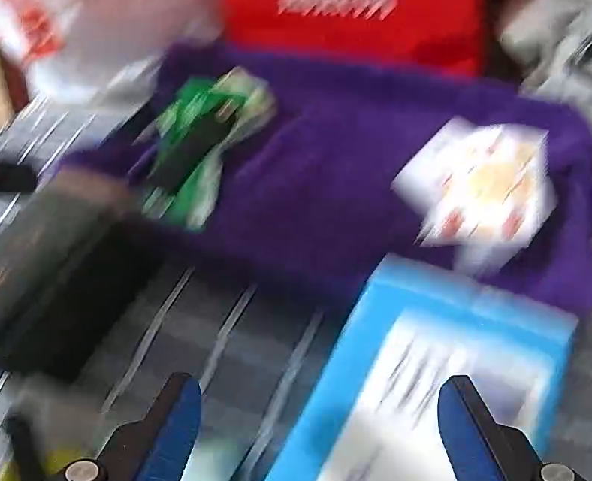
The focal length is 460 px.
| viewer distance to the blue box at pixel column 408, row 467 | 13.7 cm |
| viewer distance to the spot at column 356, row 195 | 29.9 cm |
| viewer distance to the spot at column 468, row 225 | 22.5 cm |
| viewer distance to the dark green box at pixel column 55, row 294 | 21.4 cm |
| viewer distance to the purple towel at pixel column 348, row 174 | 31.4 cm |
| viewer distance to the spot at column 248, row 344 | 24.2 cm |
